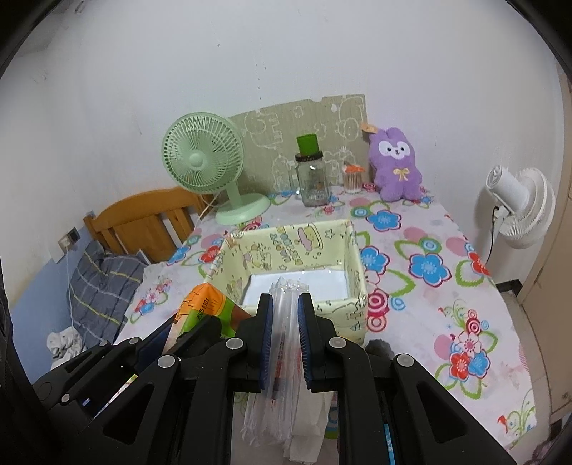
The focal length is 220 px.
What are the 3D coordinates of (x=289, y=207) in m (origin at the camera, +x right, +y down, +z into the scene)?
(0.013, -0.103, 0.612)

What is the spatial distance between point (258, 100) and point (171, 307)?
600mm

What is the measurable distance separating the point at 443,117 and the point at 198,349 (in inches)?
31.48

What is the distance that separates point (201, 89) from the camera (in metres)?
0.539

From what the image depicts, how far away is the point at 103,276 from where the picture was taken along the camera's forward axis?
0.823 meters

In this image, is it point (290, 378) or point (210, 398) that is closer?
point (210, 398)

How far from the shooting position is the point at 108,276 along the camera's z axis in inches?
31.78

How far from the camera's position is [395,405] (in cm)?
5.4

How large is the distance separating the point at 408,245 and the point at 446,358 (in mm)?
236

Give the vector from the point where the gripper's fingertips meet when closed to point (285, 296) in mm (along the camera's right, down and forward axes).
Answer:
(0, -3, 12)

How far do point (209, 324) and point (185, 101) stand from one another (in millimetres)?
744

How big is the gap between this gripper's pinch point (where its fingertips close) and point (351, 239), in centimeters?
17.8

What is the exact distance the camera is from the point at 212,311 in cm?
13.6

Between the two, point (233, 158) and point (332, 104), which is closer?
point (233, 158)

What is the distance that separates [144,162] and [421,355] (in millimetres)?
1014

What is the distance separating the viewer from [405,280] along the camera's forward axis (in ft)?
1.040

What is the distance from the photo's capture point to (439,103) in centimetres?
44.3

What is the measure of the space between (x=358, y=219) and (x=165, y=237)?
0.834 meters

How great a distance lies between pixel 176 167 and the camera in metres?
0.471

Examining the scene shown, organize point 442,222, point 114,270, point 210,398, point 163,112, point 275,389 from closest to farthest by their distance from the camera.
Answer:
point 210,398, point 275,389, point 442,222, point 163,112, point 114,270

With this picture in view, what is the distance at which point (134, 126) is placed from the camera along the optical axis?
0.625 meters

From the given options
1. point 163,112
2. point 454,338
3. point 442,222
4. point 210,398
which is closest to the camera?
point 210,398

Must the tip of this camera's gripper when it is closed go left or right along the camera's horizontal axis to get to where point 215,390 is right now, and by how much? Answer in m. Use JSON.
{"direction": "left", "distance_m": 0.022}

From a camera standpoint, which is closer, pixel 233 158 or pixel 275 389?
pixel 275 389

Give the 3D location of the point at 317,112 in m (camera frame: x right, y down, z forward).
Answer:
(0.097, -0.387, 0.556)

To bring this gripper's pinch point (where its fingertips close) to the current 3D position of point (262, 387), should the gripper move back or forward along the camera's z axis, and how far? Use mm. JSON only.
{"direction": "back", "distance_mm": 62}

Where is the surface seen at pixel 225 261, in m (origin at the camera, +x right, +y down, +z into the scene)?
(-0.089, 0.025, 0.323)
